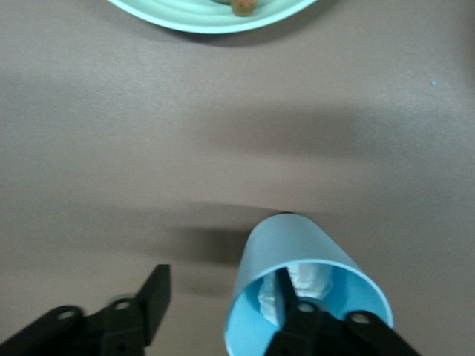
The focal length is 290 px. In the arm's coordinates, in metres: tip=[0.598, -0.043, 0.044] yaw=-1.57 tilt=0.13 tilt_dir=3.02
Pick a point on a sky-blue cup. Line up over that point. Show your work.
Sky-blue cup: pixel (286, 240)
Spot straight below the gripper: (226, 250)
Gap right in the image ≈ 0.035 m
Gap up in the image ≈ 0.033 m
Image right, in the arm's axes = (cos(yaw), sin(yaw)) = (cos(-1.57), sin(-1.57)) = (0.001, -1.000)
Image up, in the arm's axes = (-sin(yaw), cos(yaw)) = (1.000, 0.001)
Move = gap right × image right + gap up × image up = 0.035 × (0.001, -1.000) + 0.033 × (1.000, 0.001) = (0.033, -0.035) m
Target = tip + move = (0.598, -0.043) + (0.033, -0.035) = (0.631, -0.078) m
Length of the move = √(0.033² + (-0.035)²) = 0.048 m
Already lined up (within 0.02 m)? 0.048 ≥ 0.02, so no
